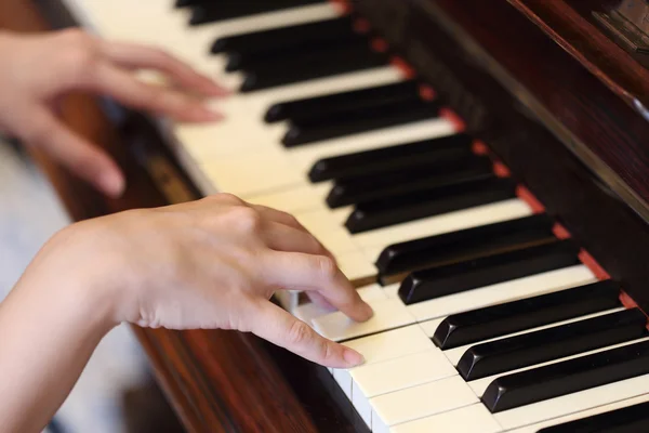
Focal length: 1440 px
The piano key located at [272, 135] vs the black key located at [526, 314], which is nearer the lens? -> the black key
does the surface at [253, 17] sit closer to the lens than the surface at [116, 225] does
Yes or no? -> no
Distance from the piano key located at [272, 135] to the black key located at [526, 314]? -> approx. 208 mm
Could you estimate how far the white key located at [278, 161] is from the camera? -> approx. 792 mm
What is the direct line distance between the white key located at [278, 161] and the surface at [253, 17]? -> approx. 169 mm
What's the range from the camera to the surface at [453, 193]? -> approx. 755 mm
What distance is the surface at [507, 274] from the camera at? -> approx. 704 mm
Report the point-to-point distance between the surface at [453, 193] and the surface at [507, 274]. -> approx. 69 mm
